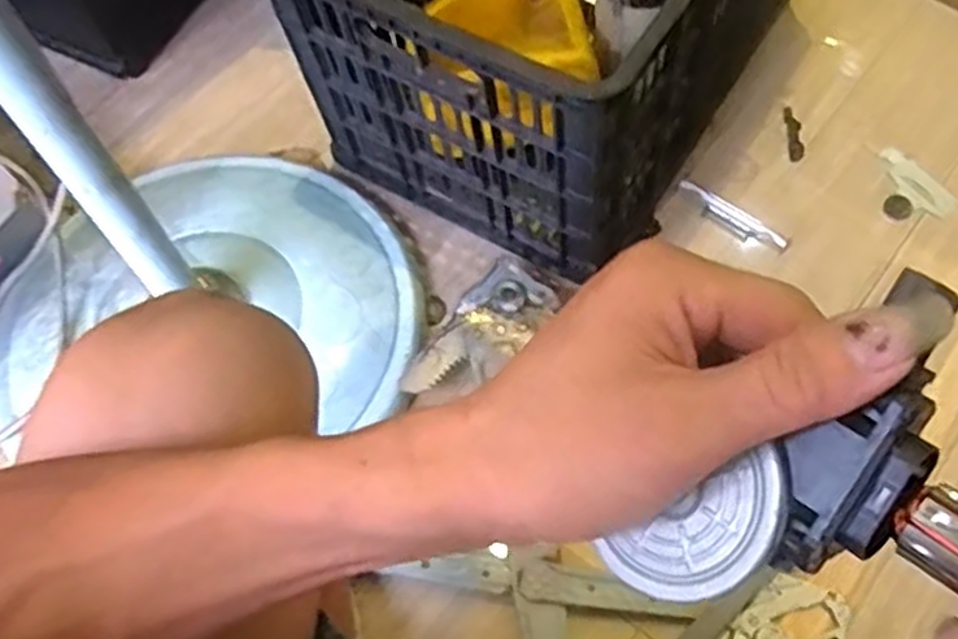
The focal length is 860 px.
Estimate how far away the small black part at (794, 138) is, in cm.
92.7
